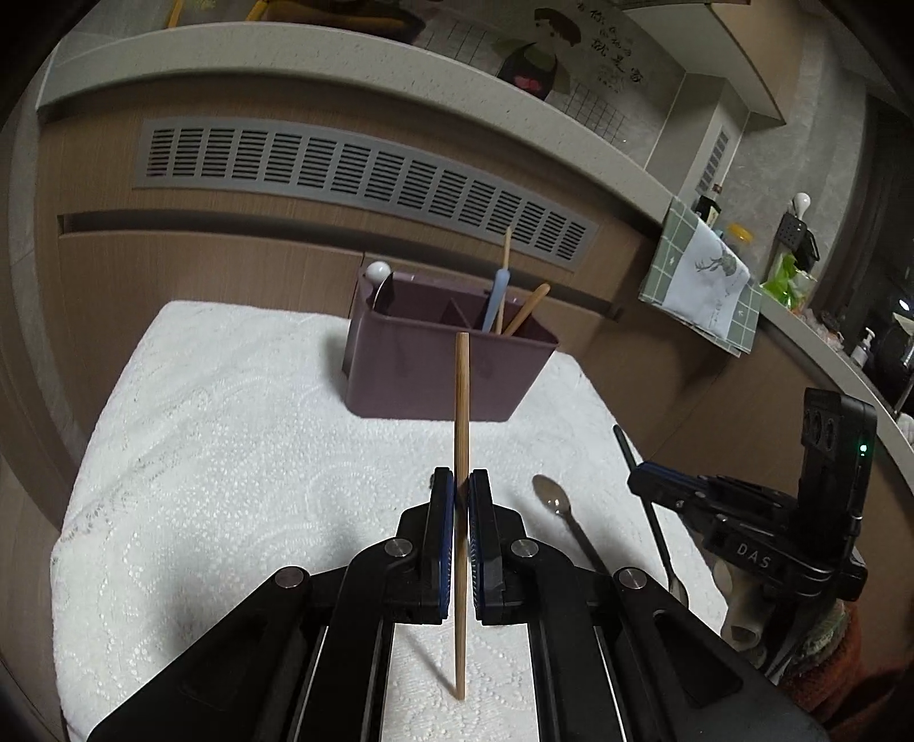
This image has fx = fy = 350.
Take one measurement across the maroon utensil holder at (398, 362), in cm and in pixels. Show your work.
True size ≈ 13.6 cm
Edge pixels: (438, 419), (462, 284)
Apparent size = √((462 − 438)² + (419 − 284)²) = 137 px
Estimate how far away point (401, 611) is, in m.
0.066
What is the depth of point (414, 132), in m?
0.296
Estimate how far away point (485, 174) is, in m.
0.350
